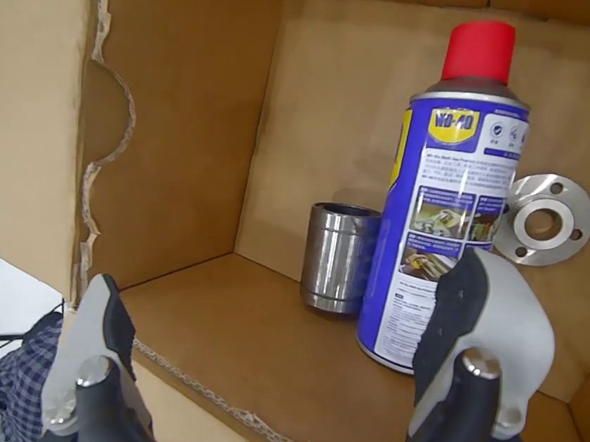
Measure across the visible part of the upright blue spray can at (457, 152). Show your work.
Actual size ~ 19.3 cm
Edge pixels: (392, 368), (497, 21)
Apparent size = sqrt((497 - 392)**2 + (368 - 21)**2) = 363 px
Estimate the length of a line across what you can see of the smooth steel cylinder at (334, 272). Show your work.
Actual size ~ 8.0 cm
Edge pixels: (327, 313), (347, 204)
Apparent size = sqrt((347 - 327)**2 + (313 - 204)**2) = 111 px
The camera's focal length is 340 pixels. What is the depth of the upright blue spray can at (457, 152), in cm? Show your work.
Depth = focal length * actual size / apparent size = 340 * 19.3 / 363 = 18.1 cm
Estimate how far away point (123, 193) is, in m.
0.203
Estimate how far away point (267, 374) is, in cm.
18.4
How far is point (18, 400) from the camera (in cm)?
57.3
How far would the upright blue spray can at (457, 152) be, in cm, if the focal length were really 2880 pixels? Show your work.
Depth = focal length * actual size / apparent size = 2880 * 19.3 / 363 = 153.1 cm
